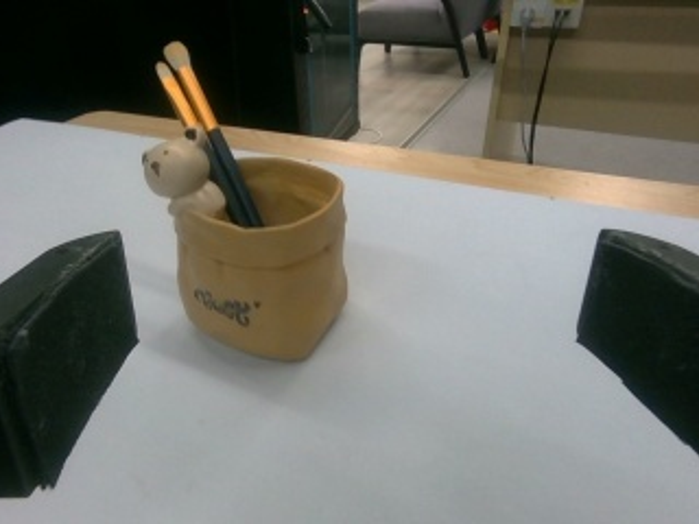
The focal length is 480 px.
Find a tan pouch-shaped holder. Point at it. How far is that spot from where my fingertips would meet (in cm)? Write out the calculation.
Where the fingertips would meet: at (360, 289), depth ≈ 11.2 cm
Tan pouch-shaped holder: at (263, 289), depth ≈ 20.3 cm
Forward = object depth - fingertip depth = 20.3 - 11.2 = 9.1 cm
Right of the fingertips ≈ -3.4 cm
Down from the fingertips ≈ 0.5 cm
Total distance = √(forward² + right² + down²) = √(9.1² + (-3.4)² + 0.5²) = 9.7 cm
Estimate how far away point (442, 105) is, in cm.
267.6
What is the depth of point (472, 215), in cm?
33.6
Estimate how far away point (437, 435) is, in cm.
19.4
